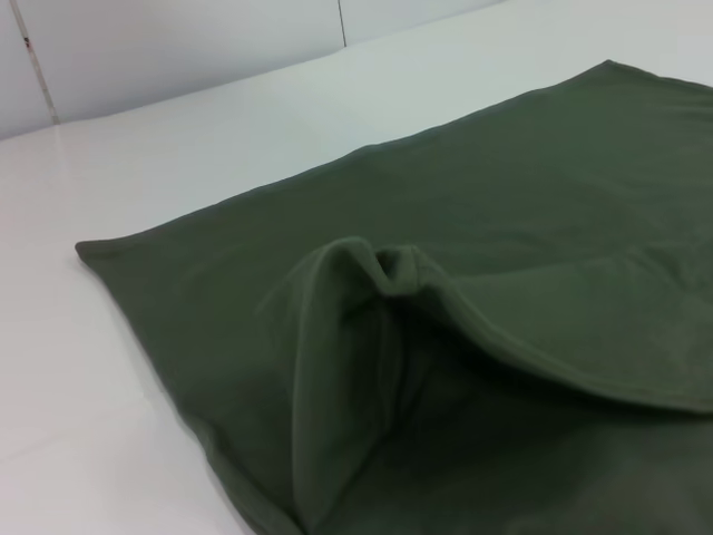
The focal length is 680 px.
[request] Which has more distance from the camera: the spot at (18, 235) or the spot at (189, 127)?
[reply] The spot at (189, 127)
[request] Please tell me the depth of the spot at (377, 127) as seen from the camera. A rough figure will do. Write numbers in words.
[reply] Sixty-three centimetres
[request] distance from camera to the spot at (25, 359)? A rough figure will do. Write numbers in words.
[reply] Thirty-eight centimetres
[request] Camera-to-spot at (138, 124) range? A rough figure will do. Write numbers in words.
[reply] Seventy-six centimetres
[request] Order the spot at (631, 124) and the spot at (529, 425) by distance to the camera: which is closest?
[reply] The spot at (529, 425)
